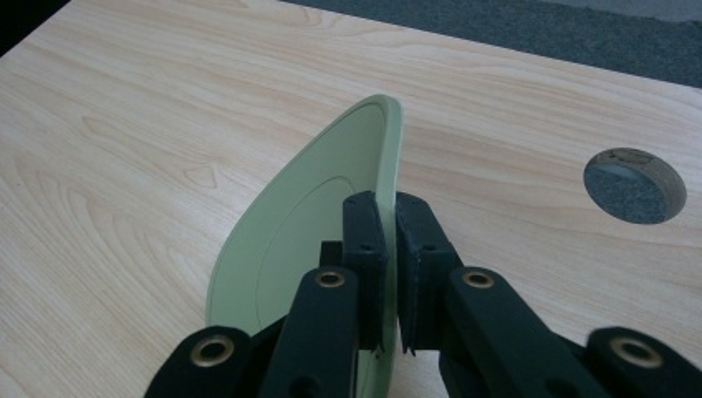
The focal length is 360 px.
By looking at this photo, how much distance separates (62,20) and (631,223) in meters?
0.532

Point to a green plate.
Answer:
(297,241)

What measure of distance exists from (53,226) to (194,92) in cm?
14.0

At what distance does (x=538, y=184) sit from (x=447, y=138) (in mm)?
62

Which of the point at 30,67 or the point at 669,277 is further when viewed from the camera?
the point at 30,67

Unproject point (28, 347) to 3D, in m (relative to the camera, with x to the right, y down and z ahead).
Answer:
(-0.189, 0.088, 0.211)

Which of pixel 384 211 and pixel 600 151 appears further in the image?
pixel 600 151

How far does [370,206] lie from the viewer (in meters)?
0.104

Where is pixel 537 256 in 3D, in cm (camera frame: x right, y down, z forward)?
(10.0, 3.1, 19.2)

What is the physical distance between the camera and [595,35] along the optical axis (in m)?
1.018

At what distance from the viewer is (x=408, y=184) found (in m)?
0.223

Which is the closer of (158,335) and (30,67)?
(158,335)

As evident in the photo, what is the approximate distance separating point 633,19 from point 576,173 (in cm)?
117.2

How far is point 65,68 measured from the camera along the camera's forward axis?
13.23 inches

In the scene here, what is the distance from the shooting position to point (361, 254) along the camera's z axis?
7.8cm

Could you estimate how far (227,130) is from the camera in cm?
26.8

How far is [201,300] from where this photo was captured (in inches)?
8.21

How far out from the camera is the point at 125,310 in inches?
8.38
